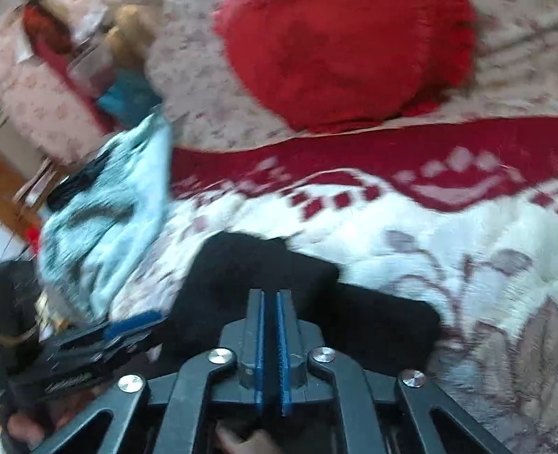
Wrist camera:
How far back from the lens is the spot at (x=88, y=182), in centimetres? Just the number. 51.9
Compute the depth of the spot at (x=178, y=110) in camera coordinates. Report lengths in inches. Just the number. 32.6
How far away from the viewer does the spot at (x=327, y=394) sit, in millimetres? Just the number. 68
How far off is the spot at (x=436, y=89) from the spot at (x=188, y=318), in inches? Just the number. 16.8
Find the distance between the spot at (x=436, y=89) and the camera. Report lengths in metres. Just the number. 0.341
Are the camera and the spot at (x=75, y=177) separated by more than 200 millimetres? Yep
